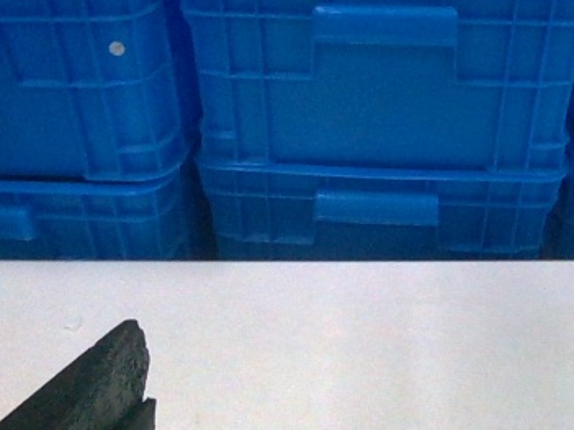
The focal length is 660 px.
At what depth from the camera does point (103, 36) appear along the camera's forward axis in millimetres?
468

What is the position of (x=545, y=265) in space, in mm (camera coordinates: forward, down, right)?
(501, 40, 202)

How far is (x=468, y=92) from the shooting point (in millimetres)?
488

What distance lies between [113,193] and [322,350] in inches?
8.11

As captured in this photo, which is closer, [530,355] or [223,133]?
[530,355]

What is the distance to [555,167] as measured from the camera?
1.698ft

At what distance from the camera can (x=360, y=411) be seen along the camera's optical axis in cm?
40.3

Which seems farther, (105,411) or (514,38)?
(514,38)

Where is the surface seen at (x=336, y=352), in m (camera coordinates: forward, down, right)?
(0.446, 0.092, 0.034)

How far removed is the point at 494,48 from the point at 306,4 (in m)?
0.140

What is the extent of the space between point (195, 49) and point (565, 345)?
34.4cm

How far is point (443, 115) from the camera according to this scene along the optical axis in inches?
19.78

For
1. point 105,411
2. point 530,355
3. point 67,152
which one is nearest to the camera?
point 105,411

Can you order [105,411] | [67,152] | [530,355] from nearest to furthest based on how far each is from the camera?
[105,411] → [530,355] → [67,152]

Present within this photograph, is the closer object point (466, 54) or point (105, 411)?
point (105, 411)

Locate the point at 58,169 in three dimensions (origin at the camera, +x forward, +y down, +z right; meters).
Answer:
(0.536, -0.036, -0.176)

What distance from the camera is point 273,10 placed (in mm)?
474

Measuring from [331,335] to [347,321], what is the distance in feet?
0.057

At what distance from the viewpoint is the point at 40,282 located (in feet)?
1.736

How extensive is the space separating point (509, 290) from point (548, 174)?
10.7 cm

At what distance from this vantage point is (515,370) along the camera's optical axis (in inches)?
16.52

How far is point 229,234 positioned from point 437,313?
212mm

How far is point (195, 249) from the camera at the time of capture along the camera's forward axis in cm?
61.5
